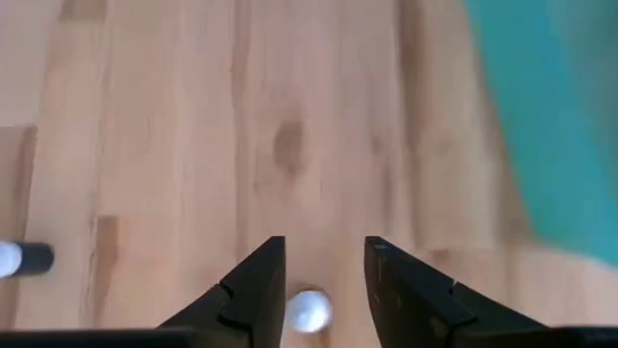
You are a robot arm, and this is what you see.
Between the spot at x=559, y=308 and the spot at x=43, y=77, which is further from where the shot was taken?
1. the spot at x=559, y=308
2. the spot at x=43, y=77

2

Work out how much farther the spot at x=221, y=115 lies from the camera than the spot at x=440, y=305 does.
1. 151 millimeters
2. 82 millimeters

1

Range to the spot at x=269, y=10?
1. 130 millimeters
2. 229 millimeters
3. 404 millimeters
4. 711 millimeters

2

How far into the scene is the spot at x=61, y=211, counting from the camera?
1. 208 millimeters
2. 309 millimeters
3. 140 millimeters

1

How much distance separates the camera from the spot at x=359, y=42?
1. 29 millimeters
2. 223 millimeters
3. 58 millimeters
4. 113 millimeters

2

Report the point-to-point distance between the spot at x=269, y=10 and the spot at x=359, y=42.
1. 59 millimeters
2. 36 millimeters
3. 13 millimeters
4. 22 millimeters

1

